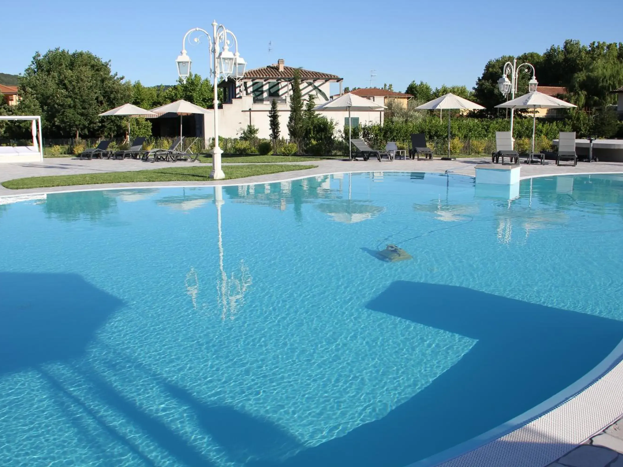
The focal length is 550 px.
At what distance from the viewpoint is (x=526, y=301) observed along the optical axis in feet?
20.4

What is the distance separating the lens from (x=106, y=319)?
5895mm

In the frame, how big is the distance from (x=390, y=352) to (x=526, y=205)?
8542 millimetres

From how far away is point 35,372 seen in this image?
184 inches

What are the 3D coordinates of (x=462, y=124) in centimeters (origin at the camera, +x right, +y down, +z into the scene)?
(719, -520, 2600)

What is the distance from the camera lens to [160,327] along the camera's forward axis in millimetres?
5633

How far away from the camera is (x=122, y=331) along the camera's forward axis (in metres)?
5.54

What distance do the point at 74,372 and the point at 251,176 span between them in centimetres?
1310

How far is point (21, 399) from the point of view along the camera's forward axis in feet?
13.9

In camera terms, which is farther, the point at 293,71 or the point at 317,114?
the point at 293,71

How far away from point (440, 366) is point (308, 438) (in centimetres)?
154

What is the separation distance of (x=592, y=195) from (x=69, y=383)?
42.9 feet

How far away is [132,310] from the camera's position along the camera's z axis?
6146mm

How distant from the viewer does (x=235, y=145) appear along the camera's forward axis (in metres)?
28.2

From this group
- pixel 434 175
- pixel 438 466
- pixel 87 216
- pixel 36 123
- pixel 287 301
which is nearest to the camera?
pixel 438 466

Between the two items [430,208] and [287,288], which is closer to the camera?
[287,288]

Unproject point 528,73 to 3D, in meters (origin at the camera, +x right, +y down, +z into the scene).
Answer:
(21.79, -16.07, 54.68)

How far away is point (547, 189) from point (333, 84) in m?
28.5

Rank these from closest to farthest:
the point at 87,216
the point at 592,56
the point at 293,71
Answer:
the point at 87,216 → the point at 293,71 → the point at 592,56

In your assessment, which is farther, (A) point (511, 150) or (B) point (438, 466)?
(A) point (511, 150)

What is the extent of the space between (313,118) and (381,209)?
15.1 m

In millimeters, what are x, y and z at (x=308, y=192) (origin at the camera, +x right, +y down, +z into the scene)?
(-72, -1097, 14582)

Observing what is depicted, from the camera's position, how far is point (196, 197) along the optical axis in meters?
13.7
